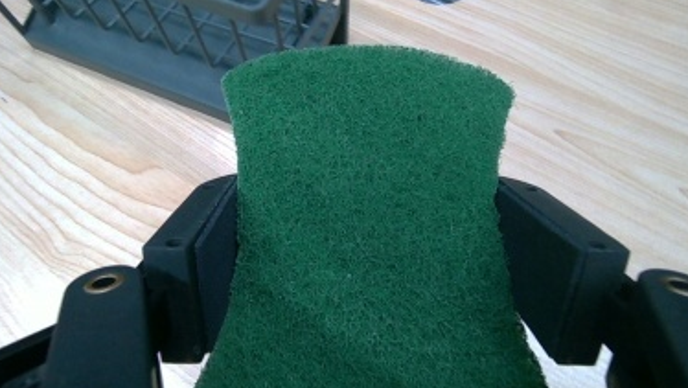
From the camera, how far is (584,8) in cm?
30.8

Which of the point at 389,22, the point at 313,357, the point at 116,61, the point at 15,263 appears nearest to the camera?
the point at 313,357

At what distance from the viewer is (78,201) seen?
0.244m

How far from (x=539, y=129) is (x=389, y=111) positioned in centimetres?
21.1

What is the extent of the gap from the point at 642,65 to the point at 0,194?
0.440 meters

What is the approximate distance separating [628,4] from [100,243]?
409 millimetres

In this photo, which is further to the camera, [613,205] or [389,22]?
[389,22]

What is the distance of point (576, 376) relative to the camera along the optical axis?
0.665 ft

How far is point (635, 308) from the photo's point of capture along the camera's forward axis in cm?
6.4

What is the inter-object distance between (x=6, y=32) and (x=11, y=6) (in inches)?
1.17

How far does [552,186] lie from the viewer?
0.807ft

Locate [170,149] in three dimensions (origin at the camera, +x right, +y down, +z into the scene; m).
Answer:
(-0.114, -0.029, 0.258)

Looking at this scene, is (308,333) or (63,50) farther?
(63,50)

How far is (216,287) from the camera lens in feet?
0.250

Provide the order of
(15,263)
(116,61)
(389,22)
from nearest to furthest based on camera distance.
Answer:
(15,263) → (116,61) → (389,22)

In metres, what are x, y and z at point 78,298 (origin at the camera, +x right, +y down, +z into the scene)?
(-0.041, 0.016, 0.060)

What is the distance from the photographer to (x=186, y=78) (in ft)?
0.860

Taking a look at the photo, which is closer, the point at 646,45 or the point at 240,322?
the point at 240,322

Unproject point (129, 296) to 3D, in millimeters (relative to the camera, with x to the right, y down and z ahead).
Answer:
(-33, 16, 61)

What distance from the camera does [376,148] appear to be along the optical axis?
0.088 metres

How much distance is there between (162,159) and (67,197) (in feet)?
0.206

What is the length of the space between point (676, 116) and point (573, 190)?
95 millimetres

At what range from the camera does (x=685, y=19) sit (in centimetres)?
30.2
